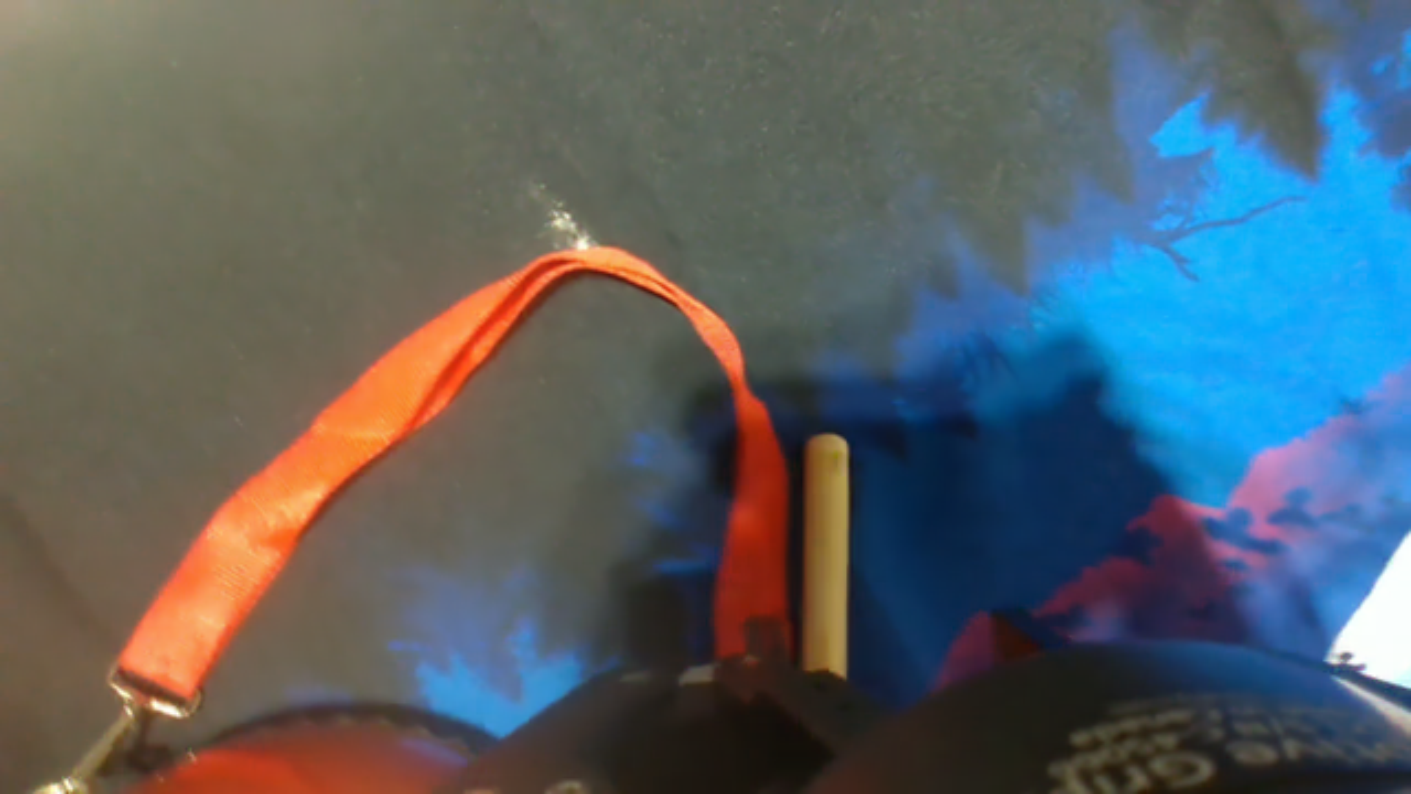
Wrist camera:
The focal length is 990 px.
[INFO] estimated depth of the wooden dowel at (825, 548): 0.336m
